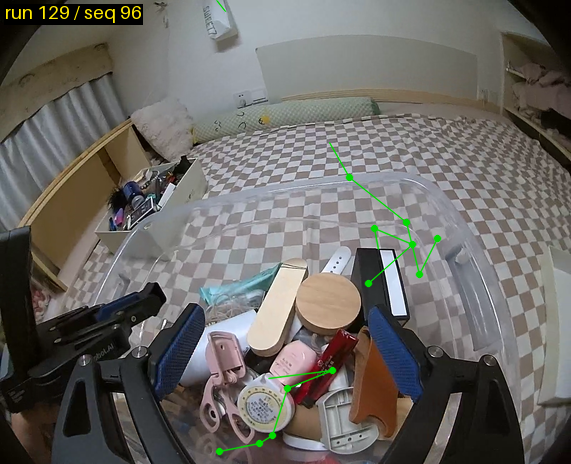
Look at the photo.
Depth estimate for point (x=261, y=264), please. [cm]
approx. 41.5 cm
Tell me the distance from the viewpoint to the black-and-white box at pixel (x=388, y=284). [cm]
approx. 21.0 cm
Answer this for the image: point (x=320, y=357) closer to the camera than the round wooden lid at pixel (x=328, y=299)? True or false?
true
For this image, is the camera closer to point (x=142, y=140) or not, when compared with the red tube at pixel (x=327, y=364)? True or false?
false
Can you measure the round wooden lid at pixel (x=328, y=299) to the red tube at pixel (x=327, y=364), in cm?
approx. 6.4 cm
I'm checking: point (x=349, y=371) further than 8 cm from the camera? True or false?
true
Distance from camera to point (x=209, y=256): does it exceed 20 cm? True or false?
true
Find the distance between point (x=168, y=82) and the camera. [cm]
approx. 80.0 cm
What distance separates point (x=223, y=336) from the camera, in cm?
approx. 19.2 cm
